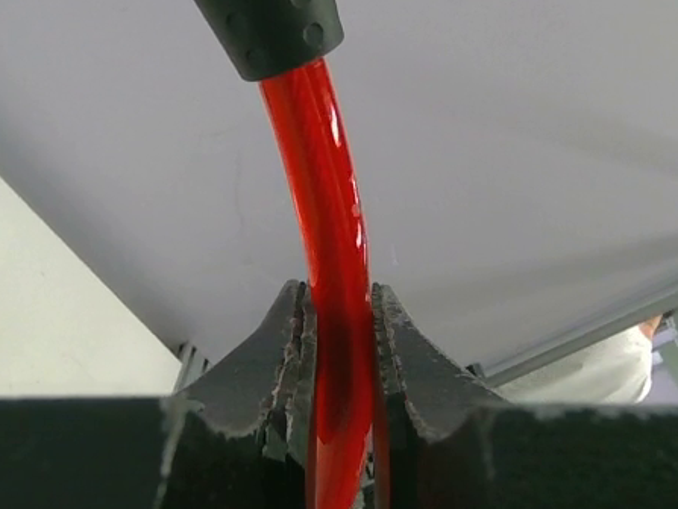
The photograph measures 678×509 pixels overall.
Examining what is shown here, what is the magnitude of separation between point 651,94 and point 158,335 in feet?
2.494

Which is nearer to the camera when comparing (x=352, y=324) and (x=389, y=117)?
(x=352, y=324)

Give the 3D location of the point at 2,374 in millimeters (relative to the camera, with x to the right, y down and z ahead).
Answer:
(-340, 121, 608)

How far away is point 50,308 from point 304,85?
701 mm

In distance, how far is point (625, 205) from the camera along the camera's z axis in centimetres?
78.9

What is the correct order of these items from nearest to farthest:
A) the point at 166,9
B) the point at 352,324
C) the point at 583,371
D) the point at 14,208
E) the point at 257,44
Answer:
the point at 257,44, the point at 352,324, the point at 166,9, the point at 14,208, the point at 583,371

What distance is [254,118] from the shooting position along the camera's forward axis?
0.737m

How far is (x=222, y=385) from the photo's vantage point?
0.082m

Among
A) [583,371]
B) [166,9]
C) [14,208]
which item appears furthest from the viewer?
[583,371]

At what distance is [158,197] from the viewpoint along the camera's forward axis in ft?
2.608

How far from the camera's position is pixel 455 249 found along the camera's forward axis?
2.712ft

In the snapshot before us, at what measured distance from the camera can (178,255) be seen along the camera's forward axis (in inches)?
33.11

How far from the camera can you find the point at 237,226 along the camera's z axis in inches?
32.09

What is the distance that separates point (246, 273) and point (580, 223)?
469 millimetres

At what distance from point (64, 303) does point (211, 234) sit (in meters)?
0.204

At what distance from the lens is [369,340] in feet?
0.393

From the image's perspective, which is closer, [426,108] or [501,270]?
[426,108]

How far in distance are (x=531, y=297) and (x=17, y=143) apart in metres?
0.732

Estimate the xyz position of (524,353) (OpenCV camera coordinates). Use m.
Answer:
(0.283, 0.151, 0.914)

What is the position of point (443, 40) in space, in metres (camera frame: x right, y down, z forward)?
(0.123, -0.252, 0.683)

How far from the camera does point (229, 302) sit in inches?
34.70

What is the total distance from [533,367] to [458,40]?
0.505 meters

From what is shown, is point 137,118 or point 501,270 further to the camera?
point 501,270
